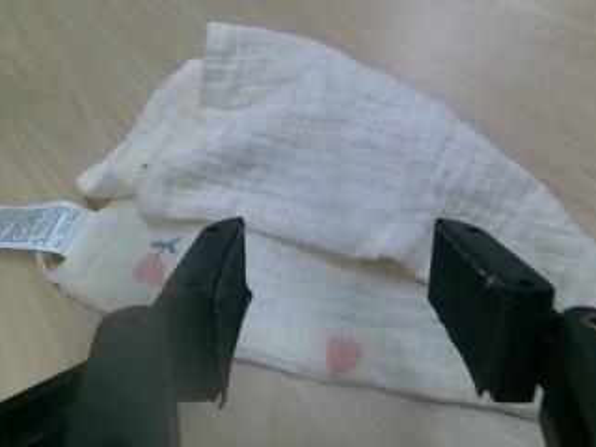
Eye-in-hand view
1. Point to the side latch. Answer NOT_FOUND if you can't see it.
NOT_FOUND
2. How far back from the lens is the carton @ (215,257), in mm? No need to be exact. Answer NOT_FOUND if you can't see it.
NOT_FOUND
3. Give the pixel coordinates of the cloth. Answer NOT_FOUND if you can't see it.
(328,159)
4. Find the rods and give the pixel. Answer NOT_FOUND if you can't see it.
NOT_FOUND
